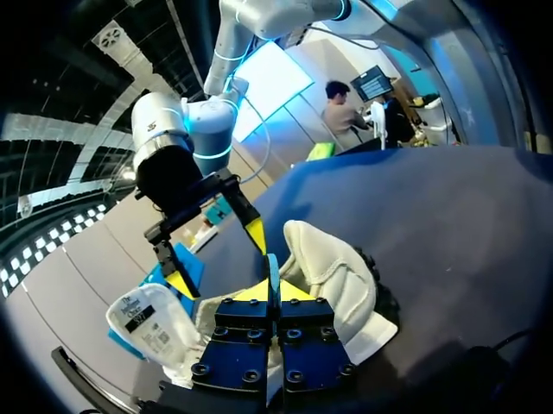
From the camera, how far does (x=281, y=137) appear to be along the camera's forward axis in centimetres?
203.3

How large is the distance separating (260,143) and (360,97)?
5.213 feet

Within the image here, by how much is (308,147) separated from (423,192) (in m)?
2.031

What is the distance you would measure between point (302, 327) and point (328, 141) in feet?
7.039

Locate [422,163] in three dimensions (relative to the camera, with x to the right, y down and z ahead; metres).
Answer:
(0.258, -0.083, 0.234)

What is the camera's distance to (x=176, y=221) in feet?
0.643

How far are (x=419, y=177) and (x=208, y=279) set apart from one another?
1.931 ft

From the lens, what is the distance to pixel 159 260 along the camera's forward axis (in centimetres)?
16.9

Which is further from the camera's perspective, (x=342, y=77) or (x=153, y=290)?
(x=342, y=77)

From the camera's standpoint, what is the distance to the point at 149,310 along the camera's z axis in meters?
0.112

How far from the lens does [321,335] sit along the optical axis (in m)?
0.062

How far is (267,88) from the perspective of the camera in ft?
5.072

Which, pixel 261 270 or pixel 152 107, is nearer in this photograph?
pixel 152 107

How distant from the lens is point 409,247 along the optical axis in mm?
159

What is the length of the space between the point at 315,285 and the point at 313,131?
7.089ft

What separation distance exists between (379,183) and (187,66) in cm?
604.3

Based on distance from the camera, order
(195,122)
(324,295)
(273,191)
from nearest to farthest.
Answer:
(324,295)
(195,122)
(273,191)

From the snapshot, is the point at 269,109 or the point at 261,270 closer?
the point at 261,270

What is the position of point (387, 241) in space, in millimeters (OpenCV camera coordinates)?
(138, 38, 192)

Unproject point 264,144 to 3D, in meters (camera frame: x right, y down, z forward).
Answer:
(-0.117, -0.755, 1.973)

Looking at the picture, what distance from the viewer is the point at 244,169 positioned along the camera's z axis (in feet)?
6.655

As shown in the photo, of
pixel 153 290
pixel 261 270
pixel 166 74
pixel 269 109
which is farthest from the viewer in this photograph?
pixel 166 74

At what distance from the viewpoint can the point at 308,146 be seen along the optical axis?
2074mm
